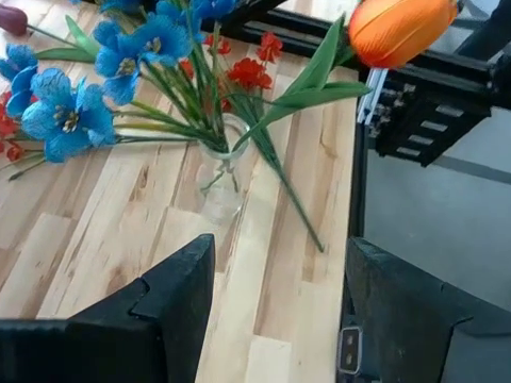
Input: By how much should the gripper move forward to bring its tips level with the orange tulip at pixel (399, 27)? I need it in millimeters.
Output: 77 millimeters
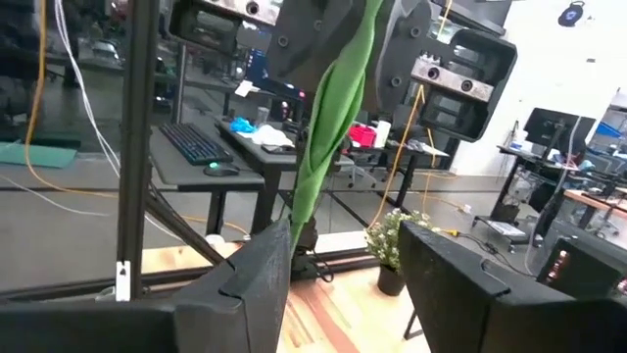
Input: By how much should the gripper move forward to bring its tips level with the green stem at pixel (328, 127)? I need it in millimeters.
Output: 13 millimeters
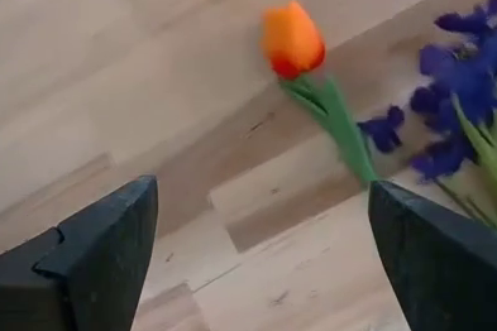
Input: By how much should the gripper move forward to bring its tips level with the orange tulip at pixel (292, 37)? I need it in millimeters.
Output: 141 millimeters
